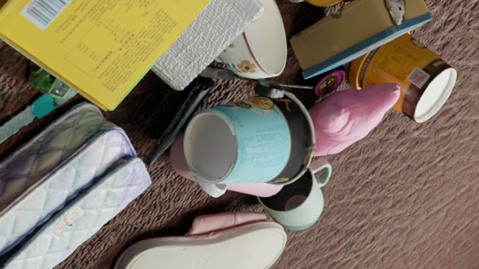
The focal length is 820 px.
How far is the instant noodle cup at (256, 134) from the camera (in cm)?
89.6
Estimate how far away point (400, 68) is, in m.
1.12
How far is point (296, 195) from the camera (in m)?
1.12
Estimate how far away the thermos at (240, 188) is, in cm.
100.8
